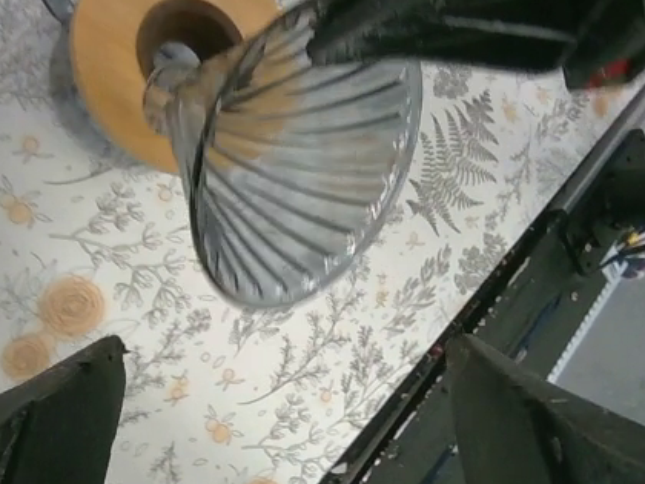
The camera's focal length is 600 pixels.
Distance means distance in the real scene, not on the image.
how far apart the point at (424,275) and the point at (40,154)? Looks like 33 cm.
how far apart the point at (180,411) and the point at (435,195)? Looks like 29 cm.
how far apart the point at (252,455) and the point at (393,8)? Looks like 35 cm.
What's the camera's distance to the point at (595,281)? 68 cm, roughly.
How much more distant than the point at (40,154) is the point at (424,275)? That's about 18 cm.
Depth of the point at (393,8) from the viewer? That's 17 cm.
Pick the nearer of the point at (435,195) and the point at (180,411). The point at (180,411).
